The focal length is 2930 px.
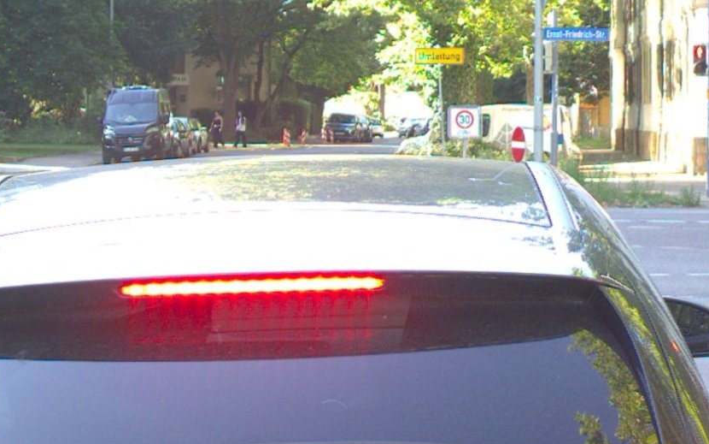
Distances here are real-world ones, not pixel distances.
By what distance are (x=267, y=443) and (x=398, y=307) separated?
31 cm

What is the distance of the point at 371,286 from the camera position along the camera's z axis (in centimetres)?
417

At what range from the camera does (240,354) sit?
405cm

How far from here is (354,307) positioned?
4042 mm

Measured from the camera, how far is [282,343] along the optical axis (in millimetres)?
4162

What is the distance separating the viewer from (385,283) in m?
4.22

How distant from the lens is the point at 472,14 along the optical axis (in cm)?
6192

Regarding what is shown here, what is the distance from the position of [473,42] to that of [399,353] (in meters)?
63.5

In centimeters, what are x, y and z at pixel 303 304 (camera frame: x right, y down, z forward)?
(-7, 11, 410)

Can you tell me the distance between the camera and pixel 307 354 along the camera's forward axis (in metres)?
4.11

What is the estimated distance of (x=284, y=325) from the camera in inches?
161

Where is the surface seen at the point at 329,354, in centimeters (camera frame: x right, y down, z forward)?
(-4, 19, 412)

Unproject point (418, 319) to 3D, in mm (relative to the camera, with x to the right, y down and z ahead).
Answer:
(89, 134, 4060)

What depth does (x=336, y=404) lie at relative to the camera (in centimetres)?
393
